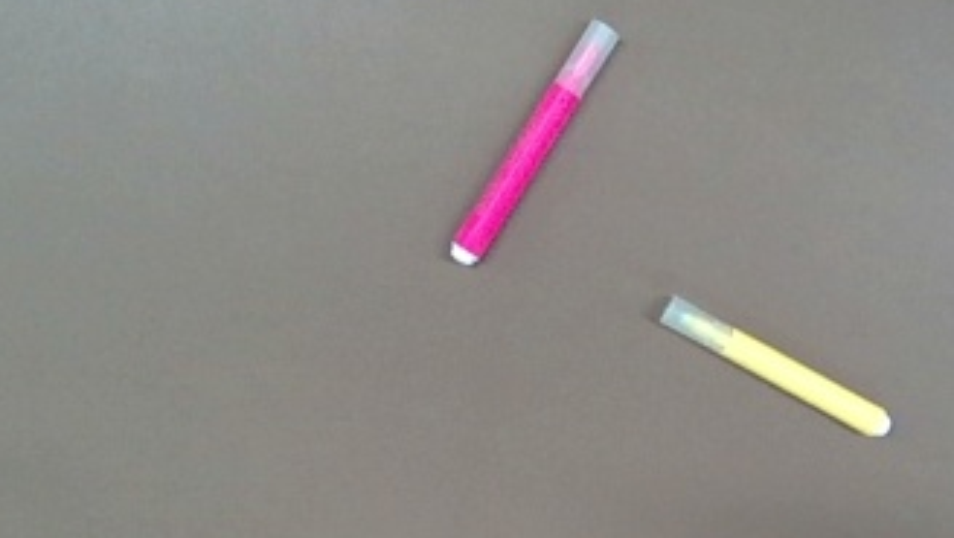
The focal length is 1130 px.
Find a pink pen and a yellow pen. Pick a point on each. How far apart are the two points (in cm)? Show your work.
Pink pen: pixel (481, 228), depth ≈ 54.7 cm
Yellow pen: pixel (705, 330), depth ≈ 57.1 cm
Offset in the image plane ≈ 12.1 cm
Depth offset = 57.1 − 54.7 = 2.4 cm
Distance = √(offset in the image plane² + depth offset²) = √(12.1² + 2.4²) = 12.3 cm
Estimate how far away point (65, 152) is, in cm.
53.9
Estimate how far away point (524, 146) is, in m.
0.545
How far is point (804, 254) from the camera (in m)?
0.575
